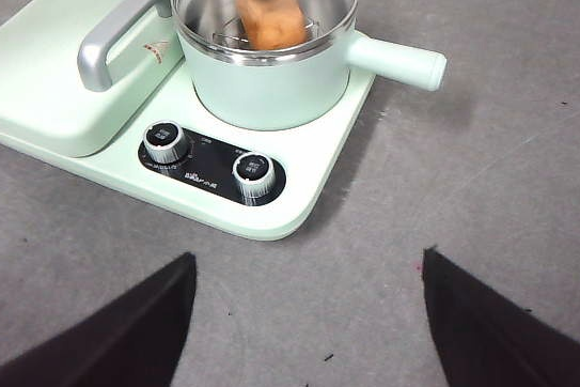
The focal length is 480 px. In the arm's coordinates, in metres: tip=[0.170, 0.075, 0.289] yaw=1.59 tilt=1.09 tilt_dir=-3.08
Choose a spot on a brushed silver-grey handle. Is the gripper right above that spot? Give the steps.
Brushed silver-grey handle: pixel (119, 29)
Going straight down, the gripper lands: below the image
Error right in the image: about -0.171 m
Error up in the image: about 0.284 m
Image right, in the arm's axes = (cos(yaw), sin(yaw)) = (cos(1.59), sin(1.59)) = (-0.019, 1.000)
Image up, in the arm's axes = (-sin(yaw), cos(yaw)) = (-1.000, -0.019)
Move = error right * image right + error up * image up = -0.171 * (-0.019, 1.000) + 0.284 * (-1.000, -0.019) = (-0.281, -0.176) m
New position = tip + move = (0.170, 0.075) + (-0.281, -0.176) = (-0.111, -0.101) m
Distance to move = sqrt((-0.281)^2 + (-0.176)^2) = 0.332 m
Lined up (within 0.02 m)? 0.332 >= 0.02, so no
